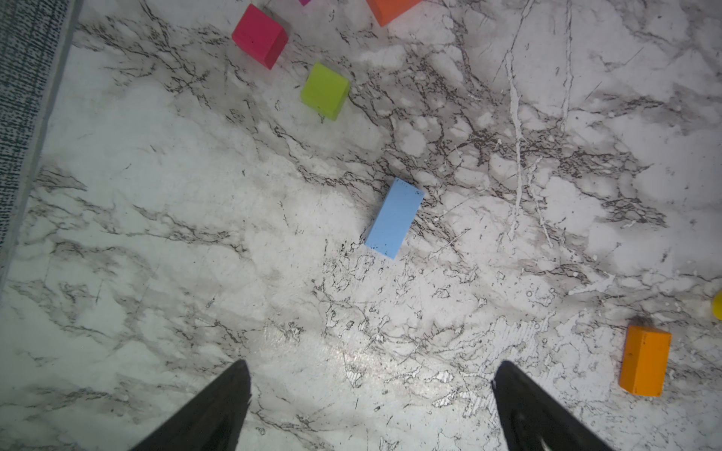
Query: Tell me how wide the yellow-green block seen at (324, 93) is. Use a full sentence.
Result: The breadth of the yellow-green block seen at (324, 93) is about 3.3 cm.
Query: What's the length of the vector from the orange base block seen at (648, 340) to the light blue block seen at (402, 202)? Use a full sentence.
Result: A string stretched from the orange base block seen at (648, 340) to the light blue block seen at (402, 202) would measure 25.8 cm.
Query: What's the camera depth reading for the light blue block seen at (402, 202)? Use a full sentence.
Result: In this image, the depth of the light blue block seen at (402, 202) is roughly 21.4 cm.
